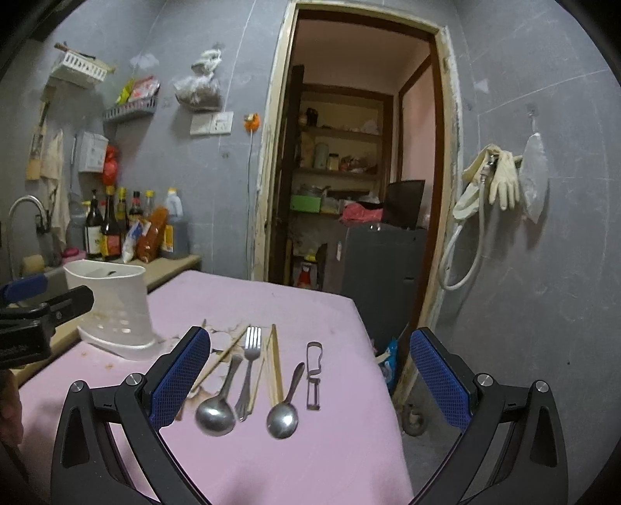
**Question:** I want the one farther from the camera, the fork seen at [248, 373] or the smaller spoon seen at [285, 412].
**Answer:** fork

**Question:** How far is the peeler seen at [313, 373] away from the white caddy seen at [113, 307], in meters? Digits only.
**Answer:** 0.297

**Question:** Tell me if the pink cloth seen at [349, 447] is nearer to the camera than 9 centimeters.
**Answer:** No

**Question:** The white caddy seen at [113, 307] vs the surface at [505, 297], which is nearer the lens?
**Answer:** white caddy seen at [113, 307]

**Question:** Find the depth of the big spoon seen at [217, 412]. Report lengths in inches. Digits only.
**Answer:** 8.0

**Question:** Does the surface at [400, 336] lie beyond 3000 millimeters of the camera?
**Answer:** No

